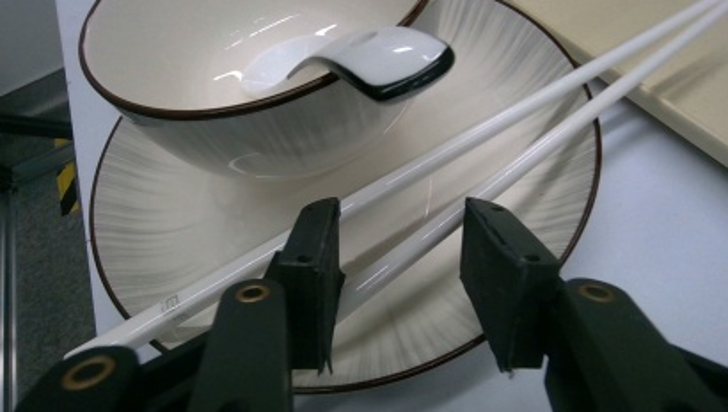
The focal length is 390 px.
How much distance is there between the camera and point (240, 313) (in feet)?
0.204

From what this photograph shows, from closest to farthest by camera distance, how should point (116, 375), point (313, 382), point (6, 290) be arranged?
1. point (116, 375)
2. point (313, 382)
3. point (6, 290)

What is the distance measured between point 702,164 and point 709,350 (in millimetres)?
69

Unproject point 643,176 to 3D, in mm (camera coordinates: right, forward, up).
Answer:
(104, 143, 11)

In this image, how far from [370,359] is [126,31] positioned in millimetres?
135

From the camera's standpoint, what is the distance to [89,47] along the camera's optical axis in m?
0.117

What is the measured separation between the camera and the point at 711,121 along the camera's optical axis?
147 millimetres

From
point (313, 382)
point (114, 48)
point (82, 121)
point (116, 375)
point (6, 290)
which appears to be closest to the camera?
point (116, 375)

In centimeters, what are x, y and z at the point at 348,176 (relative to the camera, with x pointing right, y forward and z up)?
(-0.6, 15.8, 1.2)

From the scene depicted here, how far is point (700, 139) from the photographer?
0.452 ft

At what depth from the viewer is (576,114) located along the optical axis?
129 mm

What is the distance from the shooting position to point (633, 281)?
0.125 meters

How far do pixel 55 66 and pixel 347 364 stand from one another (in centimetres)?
150.1

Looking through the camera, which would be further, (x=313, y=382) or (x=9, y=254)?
(x=9, y=254)

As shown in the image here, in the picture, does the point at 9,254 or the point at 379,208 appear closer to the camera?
the point at 379,208

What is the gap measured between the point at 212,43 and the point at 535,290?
0.495 feet

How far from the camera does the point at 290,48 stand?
16.7 cm

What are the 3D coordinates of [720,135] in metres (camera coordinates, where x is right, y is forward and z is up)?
(0.124, 0.134, 0.024)

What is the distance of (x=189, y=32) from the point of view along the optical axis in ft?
0.492

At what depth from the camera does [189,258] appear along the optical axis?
0.145 metres

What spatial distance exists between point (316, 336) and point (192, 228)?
0.337 feet

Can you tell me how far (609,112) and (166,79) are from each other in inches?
6.93
